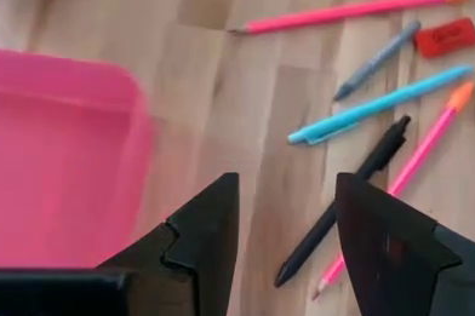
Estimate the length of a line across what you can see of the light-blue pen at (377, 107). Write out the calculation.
Real size ≈ 14.4 cm
Edge pixels: (292, 142), (471, 69)
Size in the image = √((471 − 292)² + (142 − 69)²) = 193 px
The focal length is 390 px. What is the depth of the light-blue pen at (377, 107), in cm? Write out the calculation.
Distance = focal length × real size ÷ size in the image = 390 × 14.4 ÷ 193 = 29.1 cm
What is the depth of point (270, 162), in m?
0.272
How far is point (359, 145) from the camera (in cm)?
27.5
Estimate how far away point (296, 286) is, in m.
0.253
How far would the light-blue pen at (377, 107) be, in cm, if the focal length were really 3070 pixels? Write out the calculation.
Distance = focal length × real size ÷ size in the image = 3070 × 14.4 ÷ 193 = 229.1 cm
